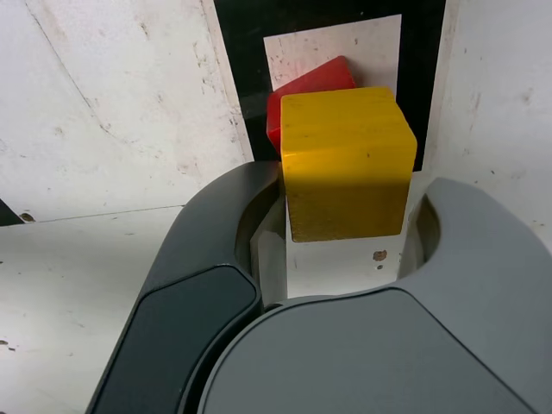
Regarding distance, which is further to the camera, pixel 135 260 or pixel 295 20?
pixel 135 260

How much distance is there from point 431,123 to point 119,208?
0.193 m

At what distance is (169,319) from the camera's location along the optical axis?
0.066m

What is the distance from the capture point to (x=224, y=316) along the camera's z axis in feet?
0.213

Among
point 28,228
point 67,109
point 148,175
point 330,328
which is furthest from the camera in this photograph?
point 28,228

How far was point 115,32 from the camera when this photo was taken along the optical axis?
147 millimetres

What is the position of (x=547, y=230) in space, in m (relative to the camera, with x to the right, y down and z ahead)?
(0.192, 0.016, 0.233)

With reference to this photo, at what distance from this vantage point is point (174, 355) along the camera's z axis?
0.060 m

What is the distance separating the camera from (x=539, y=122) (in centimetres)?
17.7

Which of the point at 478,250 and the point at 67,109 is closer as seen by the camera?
the point at 478,250

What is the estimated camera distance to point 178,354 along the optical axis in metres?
0.060

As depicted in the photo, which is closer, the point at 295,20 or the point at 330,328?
the point at 330,328

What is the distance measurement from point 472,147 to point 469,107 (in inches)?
1.06

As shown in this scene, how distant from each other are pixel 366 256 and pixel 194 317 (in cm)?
20.7

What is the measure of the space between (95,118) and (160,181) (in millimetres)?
49

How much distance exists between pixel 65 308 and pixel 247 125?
0.825ft

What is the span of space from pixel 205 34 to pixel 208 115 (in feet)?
0.128

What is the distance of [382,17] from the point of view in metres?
0.143

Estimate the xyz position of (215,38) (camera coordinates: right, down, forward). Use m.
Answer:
(-0.026, -0.075, 0.149)

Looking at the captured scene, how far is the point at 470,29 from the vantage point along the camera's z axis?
0.481ft

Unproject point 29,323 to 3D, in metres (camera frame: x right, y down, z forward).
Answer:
(-0.233, 0.111, 0.319)

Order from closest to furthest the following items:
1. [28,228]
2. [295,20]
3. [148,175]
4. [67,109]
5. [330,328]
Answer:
[330,328] < [295,20] < [67,109] < [148,175] < [28,228]

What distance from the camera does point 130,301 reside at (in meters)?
0.294
